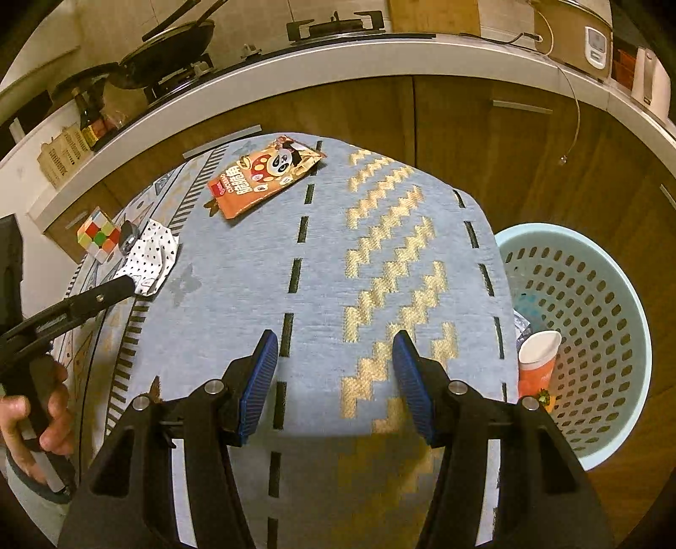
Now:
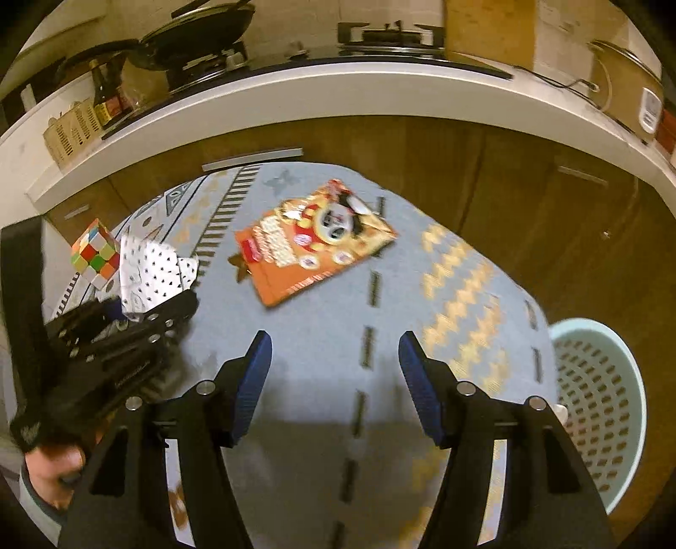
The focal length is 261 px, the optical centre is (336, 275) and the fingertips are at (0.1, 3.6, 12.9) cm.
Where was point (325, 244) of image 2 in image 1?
[274, 176]
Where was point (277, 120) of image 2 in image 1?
[239, 105]
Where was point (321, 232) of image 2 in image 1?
[271, 170]
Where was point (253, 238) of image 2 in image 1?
[220, 182]
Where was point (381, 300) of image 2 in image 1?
[314, 199]
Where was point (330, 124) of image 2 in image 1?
[283, 101]
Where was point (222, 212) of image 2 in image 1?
[200, 179]
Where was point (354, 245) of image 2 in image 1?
[294, 170]
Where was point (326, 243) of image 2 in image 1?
[275, 176]
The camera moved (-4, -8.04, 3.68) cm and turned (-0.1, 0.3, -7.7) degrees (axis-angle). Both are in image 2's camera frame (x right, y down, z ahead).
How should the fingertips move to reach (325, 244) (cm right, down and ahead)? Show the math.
Same point in image 1: (274, 176)
Lens distortion: too large to triangulate
Depth by eye ~ 19.2 cm
Right of the camera = (x - centre x) * depth / focal length = (325 - 336) * 19.2 / 261 = -0.8 cm
Down from the camera = (y - centre y) * depth / focal length = (244 - 275) * 19.2 / 261 = -2.3 cm
Offset = (right, down, depth) - fingertips = (-0.8, -2.3, 19.2) - (0.1, 3.6, 12.9) = (-0.9, -5.9, 6.3) cm
Between the fingers? no
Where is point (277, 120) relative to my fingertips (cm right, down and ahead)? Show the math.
Same point in image 1: (239, 105)
Lens distortion: too large to triangulate
Depth by eye ~ 24.8 cm
Right of the camera ~ -6.6 cm
Down from the camera ~ -17.2 cm
Offset = (right, down, depth) - fingertips = (-6.6, -17.2, 24.8) - (0.1, 3.6, 12.9) = (-6.7, -20.8, 11.9) cm
Between the fingers? no
